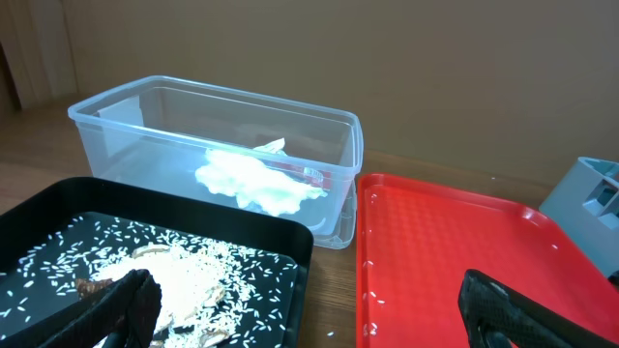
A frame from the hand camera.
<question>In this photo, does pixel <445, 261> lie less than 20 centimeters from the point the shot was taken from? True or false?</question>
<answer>False</answer>
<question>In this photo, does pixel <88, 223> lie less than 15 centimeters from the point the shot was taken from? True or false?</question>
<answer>False</answer>
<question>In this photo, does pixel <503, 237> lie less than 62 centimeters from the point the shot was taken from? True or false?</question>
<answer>True</answer>
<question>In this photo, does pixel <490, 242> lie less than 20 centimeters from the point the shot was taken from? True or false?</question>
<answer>False</answer>
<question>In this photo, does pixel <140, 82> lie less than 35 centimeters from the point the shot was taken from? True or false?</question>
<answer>False</answer>
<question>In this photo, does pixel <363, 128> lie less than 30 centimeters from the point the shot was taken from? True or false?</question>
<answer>False</answer>
